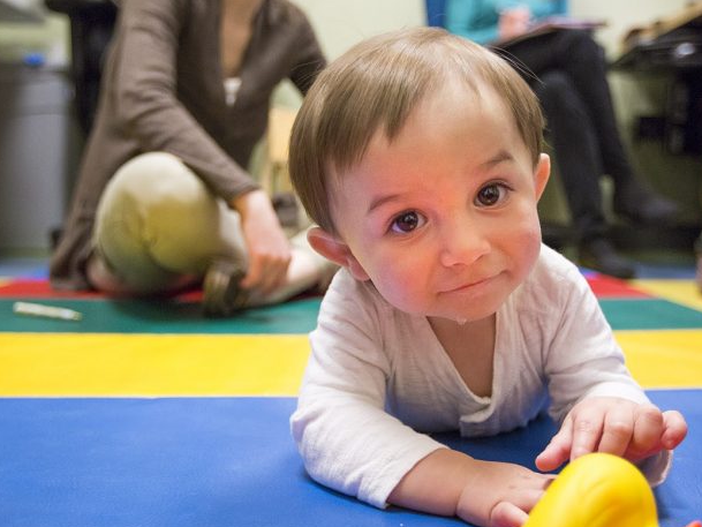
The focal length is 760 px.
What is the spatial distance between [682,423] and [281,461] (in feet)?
1.03

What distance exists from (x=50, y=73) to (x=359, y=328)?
263cm

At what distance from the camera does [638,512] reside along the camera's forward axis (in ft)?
1.28

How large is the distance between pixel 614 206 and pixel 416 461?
1.98 metres

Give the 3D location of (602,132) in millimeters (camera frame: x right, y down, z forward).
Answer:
(770, -402, 2319)

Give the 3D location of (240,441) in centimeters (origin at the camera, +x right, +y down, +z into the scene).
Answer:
(-10, 16, 68)

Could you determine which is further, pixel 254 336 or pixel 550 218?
pixel 550 218

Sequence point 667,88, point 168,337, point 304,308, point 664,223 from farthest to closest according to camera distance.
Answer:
point 667,88, point 664,223, point 304,308, point 168,337

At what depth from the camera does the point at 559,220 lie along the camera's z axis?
2968 millimetres

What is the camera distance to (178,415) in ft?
2.50

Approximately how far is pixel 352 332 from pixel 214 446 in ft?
0.57

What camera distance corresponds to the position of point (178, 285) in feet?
5.27

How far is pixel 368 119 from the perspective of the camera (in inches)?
19.7

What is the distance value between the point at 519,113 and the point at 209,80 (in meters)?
1.10

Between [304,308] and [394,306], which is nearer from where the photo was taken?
[394,306]

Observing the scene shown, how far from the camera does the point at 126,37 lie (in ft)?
4.62

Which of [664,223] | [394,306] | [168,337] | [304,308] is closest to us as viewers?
[394,306]

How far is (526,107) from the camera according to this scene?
541mm

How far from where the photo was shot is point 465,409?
2.10 ft

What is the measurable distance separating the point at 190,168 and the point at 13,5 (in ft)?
5.51

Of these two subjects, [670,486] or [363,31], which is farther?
[363,31]

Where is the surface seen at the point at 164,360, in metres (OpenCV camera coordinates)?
(-0.25, 0.13, 1.03)

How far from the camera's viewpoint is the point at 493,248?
0.50 meters
